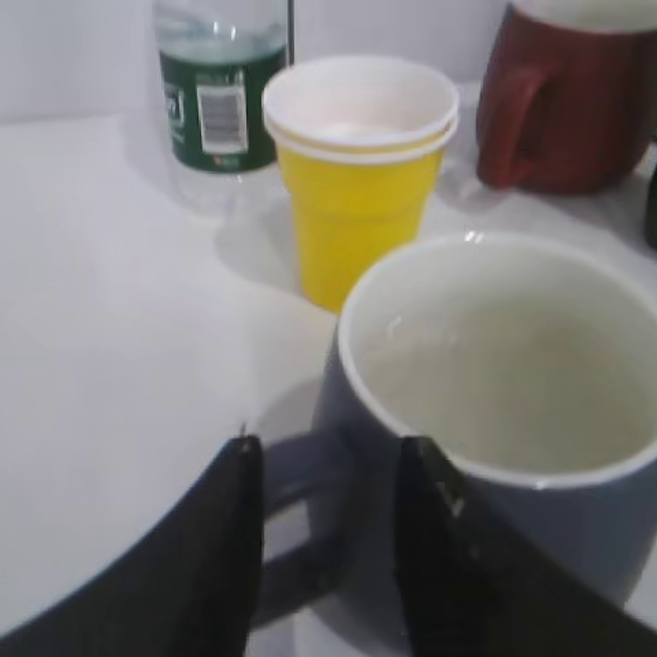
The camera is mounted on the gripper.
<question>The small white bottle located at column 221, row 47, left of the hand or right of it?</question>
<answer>Left!</answer>
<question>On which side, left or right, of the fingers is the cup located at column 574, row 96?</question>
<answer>Hmm, right.</answer>
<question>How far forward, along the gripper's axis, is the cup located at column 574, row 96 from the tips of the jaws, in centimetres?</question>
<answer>Around 22.6 cm forward.</answer>
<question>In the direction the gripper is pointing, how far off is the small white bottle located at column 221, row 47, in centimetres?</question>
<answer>That'd be 20.2 cm.</answer>
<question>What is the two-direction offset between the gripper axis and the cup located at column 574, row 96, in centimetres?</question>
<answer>You'd move 11.5 cm right and 5.4 cm up.</answer>
